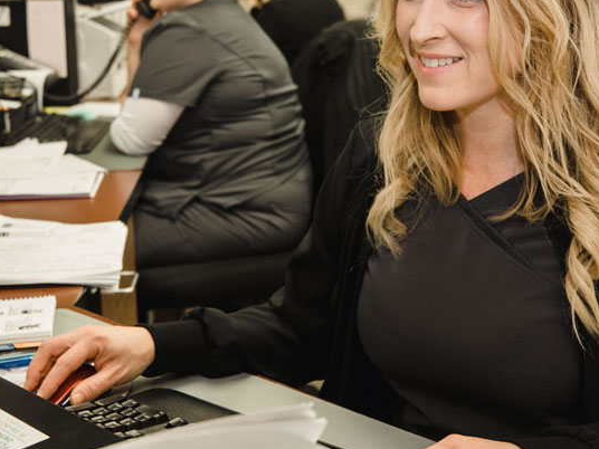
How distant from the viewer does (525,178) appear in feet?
3.85

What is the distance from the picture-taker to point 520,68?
112 centimetres

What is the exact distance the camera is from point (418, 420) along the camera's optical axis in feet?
4.01

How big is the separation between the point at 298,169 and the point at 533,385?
1723 millimetres

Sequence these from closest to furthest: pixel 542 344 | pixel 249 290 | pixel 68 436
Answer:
pixel 68 436
pixel 542 344
pixel 249 290

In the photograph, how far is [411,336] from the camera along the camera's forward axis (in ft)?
3.86

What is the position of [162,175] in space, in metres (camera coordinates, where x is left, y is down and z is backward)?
(0.43, -0.15, -2.72)

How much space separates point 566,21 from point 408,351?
47 cm

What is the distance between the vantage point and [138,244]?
97.0 inches

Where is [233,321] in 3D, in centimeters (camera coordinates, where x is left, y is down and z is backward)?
(9, 13, -123)

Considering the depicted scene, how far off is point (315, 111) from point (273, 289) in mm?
665

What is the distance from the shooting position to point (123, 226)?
1.85 m

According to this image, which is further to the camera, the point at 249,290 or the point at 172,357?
the point at 249,290

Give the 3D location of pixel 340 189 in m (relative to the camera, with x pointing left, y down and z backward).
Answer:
(-0.06, -0.05, -1.34)

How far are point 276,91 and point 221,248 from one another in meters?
0.52

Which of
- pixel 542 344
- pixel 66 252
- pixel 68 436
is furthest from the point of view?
pixel 66 252

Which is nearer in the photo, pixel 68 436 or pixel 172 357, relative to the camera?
pixel 68 436

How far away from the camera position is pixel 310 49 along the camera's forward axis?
2767mm

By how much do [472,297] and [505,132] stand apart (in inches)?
9.4

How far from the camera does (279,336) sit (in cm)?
132

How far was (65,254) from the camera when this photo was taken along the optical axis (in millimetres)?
1646

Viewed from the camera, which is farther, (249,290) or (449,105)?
(249,290)

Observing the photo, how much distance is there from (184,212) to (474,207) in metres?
1.47
